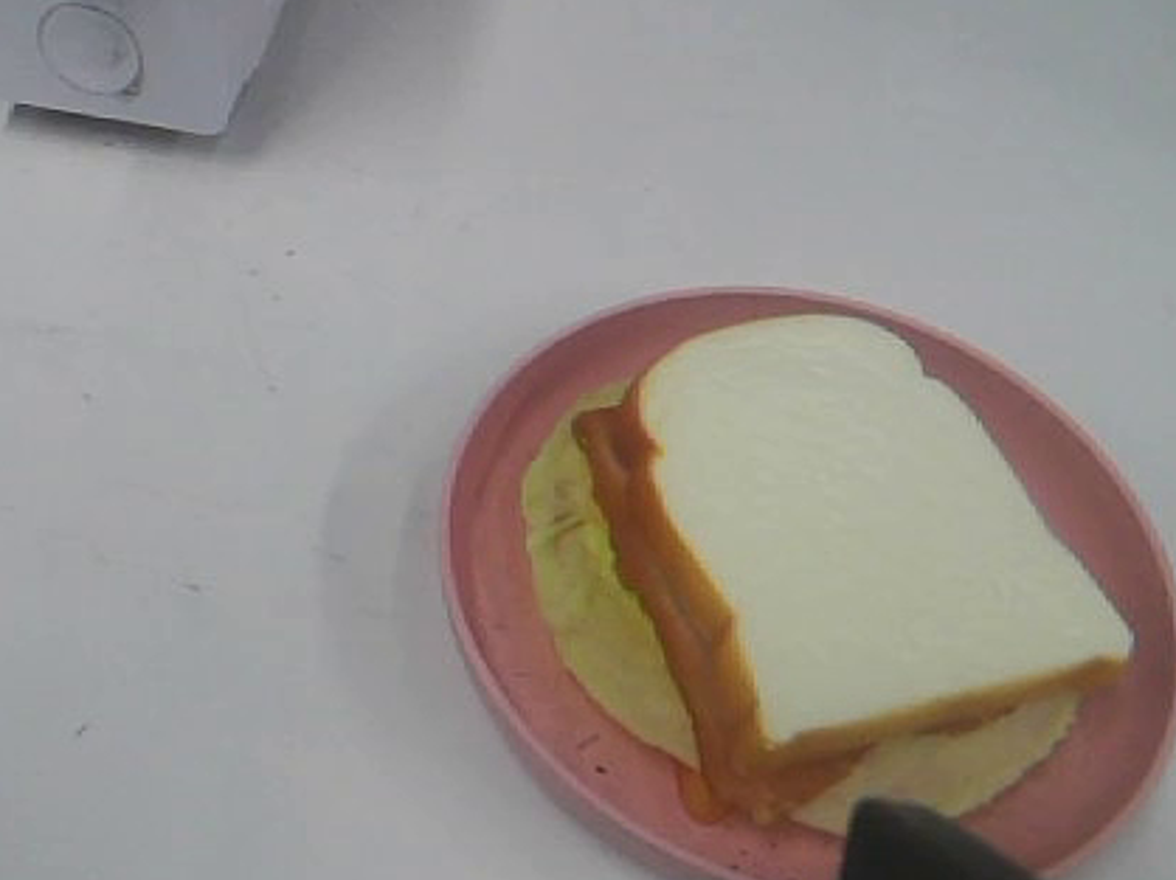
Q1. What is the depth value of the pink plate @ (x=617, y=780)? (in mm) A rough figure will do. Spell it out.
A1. Three hundred seventy-seven millimetres

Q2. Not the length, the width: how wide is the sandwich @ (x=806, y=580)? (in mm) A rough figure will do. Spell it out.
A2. One hundred thirty-one millimetres

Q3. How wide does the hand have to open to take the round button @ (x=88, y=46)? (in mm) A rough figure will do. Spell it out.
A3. Thirty-four millimetres

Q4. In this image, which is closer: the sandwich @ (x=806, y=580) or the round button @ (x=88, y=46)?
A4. The sandwich

